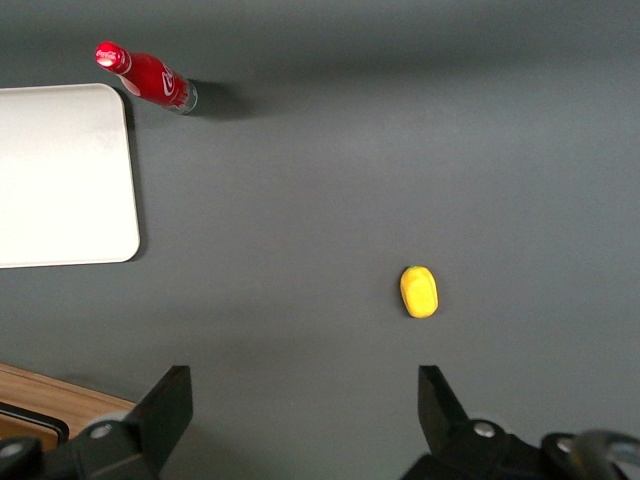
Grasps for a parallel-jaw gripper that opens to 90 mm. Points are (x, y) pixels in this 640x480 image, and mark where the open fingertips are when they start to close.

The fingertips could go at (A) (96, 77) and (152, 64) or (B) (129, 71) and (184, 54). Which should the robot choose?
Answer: A

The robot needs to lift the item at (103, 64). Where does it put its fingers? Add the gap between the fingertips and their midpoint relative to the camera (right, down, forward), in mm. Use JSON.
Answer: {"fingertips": [[119, 88], [139, 47]], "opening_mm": 50, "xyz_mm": [-214, -189, 418]}

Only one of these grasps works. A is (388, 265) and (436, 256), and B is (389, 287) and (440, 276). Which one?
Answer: B

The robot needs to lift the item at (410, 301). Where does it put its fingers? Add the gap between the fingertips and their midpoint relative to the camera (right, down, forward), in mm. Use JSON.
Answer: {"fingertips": [[394, 294], [438, 284]], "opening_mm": 70, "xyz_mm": [141, 75, 593]}

